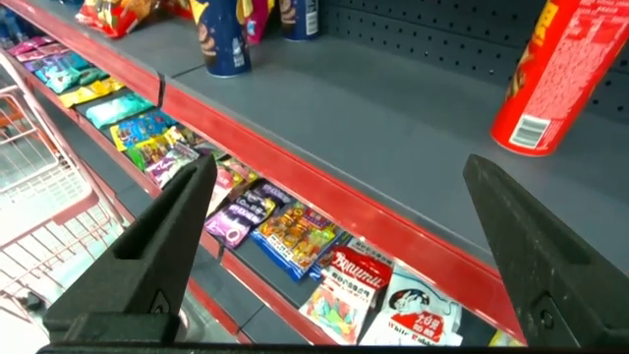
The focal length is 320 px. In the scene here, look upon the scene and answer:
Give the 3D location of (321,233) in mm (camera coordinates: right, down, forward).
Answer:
(19, 126, 721)

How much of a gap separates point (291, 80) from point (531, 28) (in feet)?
0.994

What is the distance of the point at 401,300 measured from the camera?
0.593m

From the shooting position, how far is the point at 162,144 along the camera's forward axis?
985 millimetres

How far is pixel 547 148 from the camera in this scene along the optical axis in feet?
1.072

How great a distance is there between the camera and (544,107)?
0.296m

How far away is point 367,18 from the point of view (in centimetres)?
52.6

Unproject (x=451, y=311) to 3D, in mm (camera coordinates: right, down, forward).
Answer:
(247, 241, 581)

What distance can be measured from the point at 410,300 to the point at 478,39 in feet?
1.445

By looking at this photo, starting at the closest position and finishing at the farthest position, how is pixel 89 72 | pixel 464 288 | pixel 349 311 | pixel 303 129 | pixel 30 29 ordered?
pixel 464 288 → pixel 303 129 → pixel 349 311 → pixel 89 72 → pixel 30 29

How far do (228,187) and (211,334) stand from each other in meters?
0.525

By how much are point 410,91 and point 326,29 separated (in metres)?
0.242

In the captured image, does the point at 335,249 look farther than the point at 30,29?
No

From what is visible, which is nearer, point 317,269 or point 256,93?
point 256,93

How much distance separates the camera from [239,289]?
110.0cm

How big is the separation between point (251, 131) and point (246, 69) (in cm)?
13.8

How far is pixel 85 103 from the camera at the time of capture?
3.848 feet

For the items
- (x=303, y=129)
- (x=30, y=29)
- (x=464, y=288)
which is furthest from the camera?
(x=30, y=29)

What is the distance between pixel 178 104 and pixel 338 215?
0.275 m

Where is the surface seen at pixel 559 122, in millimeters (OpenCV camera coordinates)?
(231, -51, 304)

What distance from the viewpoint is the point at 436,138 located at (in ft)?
1.166

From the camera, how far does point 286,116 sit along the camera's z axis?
1.244 feet

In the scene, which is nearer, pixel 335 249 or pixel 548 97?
pixel 548 97
